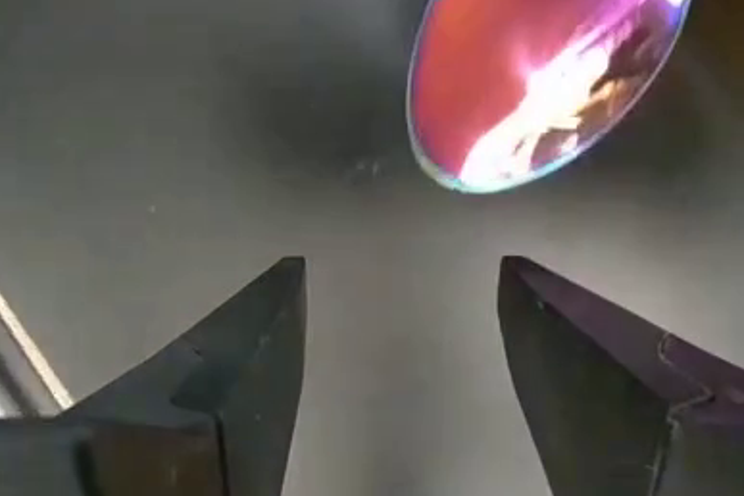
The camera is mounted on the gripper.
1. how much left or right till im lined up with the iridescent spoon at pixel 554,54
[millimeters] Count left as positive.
-19
